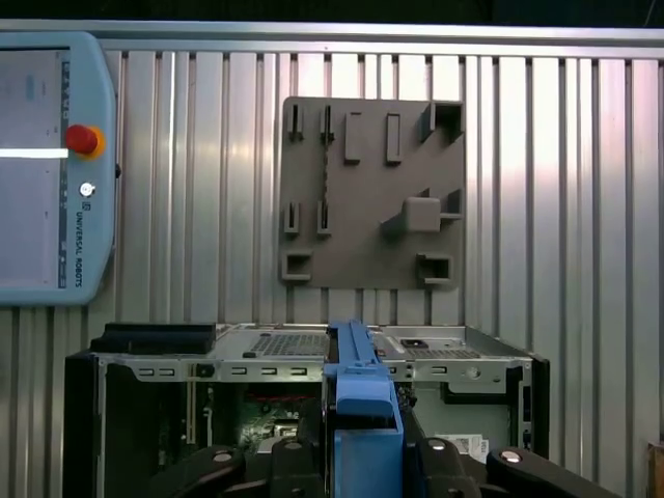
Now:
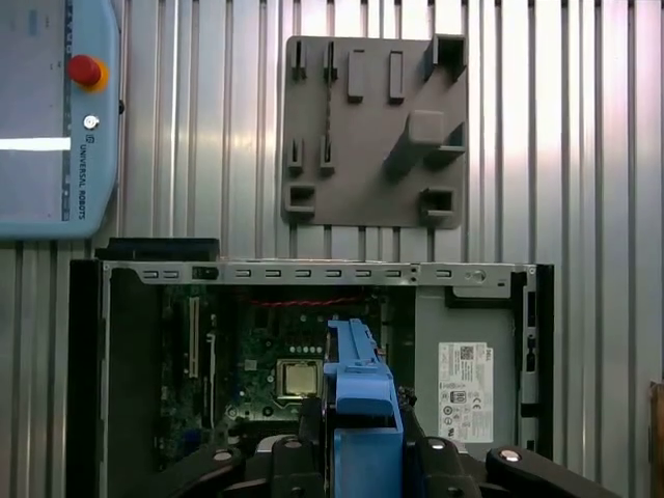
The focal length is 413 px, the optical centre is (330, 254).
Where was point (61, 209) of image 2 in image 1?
[58, 275]
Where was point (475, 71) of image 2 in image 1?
[473, 130]
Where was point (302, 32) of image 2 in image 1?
[299, 91]
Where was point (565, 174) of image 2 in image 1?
[563, 235]
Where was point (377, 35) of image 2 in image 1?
[374, 95]
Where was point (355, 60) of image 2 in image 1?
[352, 123]
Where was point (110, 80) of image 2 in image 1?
[106, 148]
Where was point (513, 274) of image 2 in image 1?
[508, 370]
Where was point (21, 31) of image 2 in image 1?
[18, 97]
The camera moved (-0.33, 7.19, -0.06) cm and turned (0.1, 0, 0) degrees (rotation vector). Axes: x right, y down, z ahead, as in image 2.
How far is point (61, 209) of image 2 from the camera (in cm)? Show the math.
In image 1: (58, 275)
Lens distortion: small
Without the rotation = (58, 275) rotated by (-0.1, 0, 0) degrees = (58, 276)
Parallax in y = 276 - 209 = 67 px
Pixels from centre = 276 - 254 = 22 px
Depth = (focal length × move down - pixels from centre × move ahead) / parallax = (413 × 7.19 - 22 × (-0.06)) / 67 = (2969.47 - (-1.32)) / 67 = 2970.79 / 67 = 44.3 cm
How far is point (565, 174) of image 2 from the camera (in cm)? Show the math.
In image 1: (563, 235)
Lens distortion: small
Without the rotation = (563, 235) rotated by (-0.1, 0, 0) degrees = (563, 236)
Parallax in y = 236 - 174 = 62 px
Pixels from centre = 236 - 254 = -18 px
Depth = (focal length × move down - pixels from centre × move ahead) / parallax = (413 × 7.19 - (-18) × (-0.06)) / 62 = (2969.47 - 1.08) / 62 = 2968.39 / 62 = 47.9 cm
